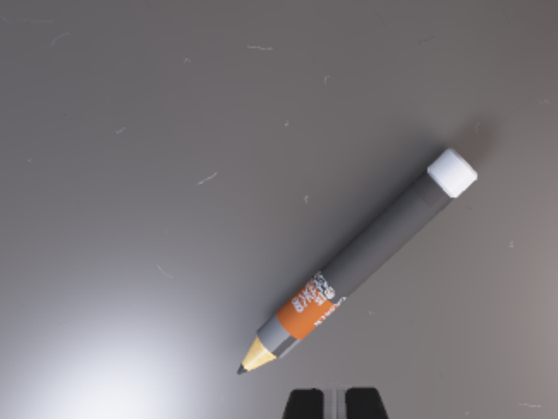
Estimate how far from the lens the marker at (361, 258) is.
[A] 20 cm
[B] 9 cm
[A] 20 cm
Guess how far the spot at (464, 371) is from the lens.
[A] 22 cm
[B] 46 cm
[A] 22 cm
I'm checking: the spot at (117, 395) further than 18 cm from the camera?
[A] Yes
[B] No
[A] Yes
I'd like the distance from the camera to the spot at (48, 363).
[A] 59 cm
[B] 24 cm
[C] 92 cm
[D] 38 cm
[B] 24 cm
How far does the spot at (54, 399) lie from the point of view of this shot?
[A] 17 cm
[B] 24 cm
[B] 24 cm
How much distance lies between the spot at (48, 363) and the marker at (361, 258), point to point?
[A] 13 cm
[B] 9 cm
[A] 13 cm
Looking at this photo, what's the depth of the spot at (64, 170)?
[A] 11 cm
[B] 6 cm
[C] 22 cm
[C] 22 cm
